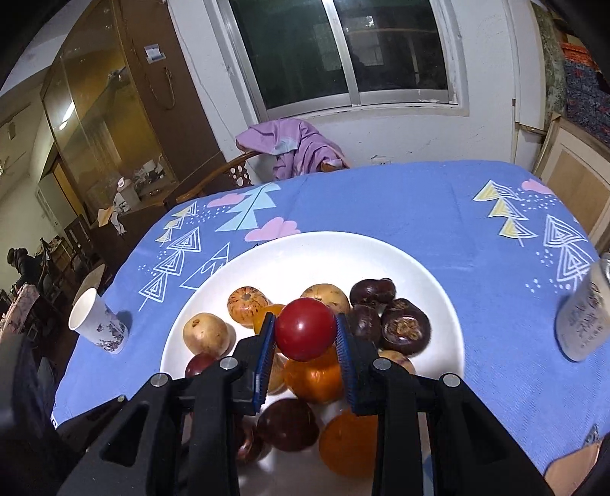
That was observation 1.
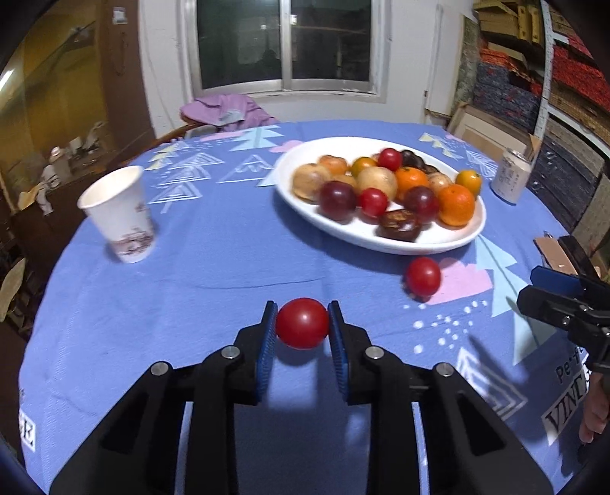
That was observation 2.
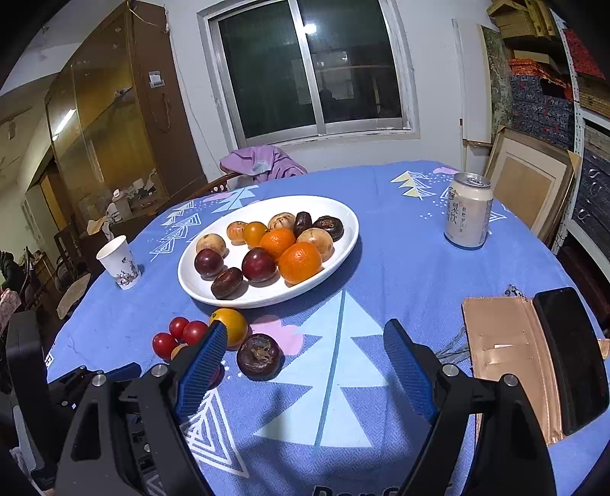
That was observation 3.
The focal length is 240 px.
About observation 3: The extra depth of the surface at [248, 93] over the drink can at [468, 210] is 97.0 cm.
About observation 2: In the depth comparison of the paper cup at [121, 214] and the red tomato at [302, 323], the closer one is the red tomato.
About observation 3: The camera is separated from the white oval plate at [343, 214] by 33.2 cm.
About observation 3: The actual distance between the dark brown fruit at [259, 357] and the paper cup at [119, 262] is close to 32.5 cm.
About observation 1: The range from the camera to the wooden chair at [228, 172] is 97.2 cm.
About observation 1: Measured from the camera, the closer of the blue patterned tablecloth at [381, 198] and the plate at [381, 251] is the plate.
